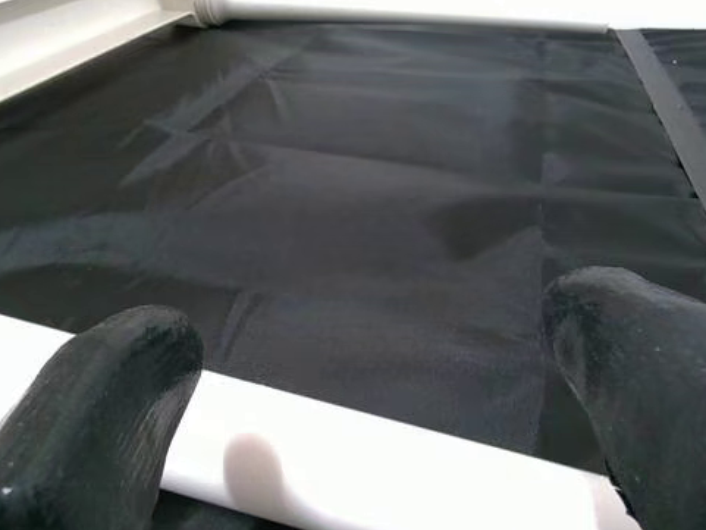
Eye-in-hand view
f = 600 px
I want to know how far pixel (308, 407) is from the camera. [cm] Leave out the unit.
15.3
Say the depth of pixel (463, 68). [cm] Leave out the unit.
47.1
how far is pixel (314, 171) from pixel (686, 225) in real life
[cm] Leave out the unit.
17.2
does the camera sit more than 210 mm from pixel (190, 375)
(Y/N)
N.
